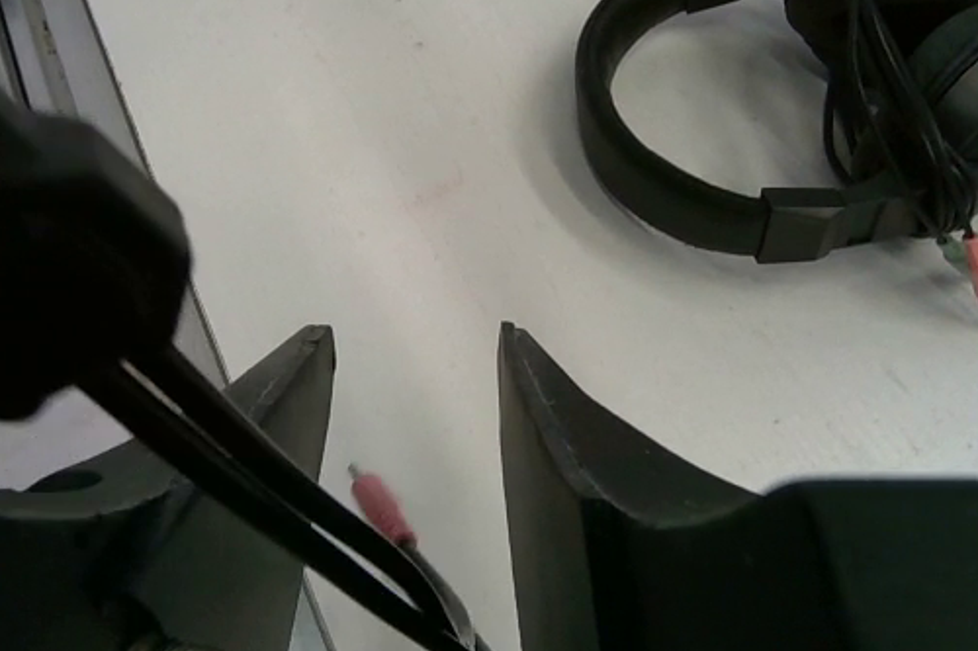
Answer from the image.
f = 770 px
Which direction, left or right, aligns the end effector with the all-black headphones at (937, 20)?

Should be right.

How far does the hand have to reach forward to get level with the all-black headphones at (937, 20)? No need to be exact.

About 17 centimeters.

